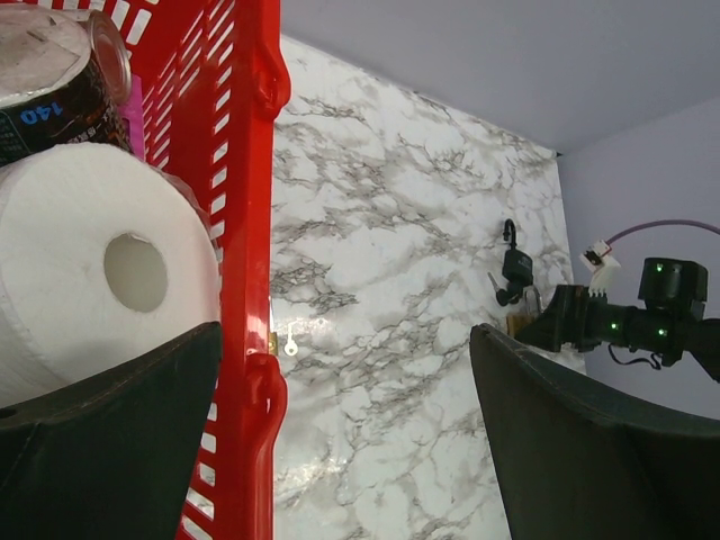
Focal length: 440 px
The camera sees the point at 38,420 at a depth of 71 mm.
The point at 36,509 lies at roughly 67 mm from the camera.
From where the picture was taken, the point at 19,356 is about 138 mm away.
Of the two, the point at 251,298 and the point at 282,430, the farther is the point at 282,430.
Of the point at 28,83 and the point at 334,320, the one farther from the camera is the point at 334,320.
As the crow flies, the point at 36,509 to the point at 282,430 is 414 mm.
